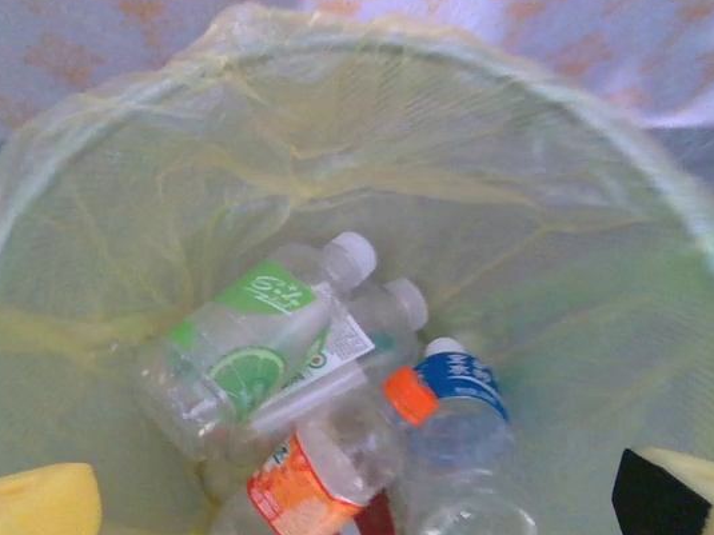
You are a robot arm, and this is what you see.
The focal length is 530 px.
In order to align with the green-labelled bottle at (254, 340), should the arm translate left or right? Left.
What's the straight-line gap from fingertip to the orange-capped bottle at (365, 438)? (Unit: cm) 20.4 cm.
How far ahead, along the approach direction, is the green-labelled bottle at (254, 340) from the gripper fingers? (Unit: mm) 154 mm.
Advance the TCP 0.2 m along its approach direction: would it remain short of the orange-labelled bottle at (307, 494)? No.
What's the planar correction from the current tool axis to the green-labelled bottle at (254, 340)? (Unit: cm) Left 5.0 cm and down 6.9 cm.
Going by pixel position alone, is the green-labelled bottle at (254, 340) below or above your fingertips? Above.
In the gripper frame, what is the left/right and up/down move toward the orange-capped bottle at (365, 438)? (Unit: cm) Right 0.6 cm and down 13.3 cm.
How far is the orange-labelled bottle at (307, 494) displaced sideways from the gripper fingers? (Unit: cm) Left 2.4 cm.
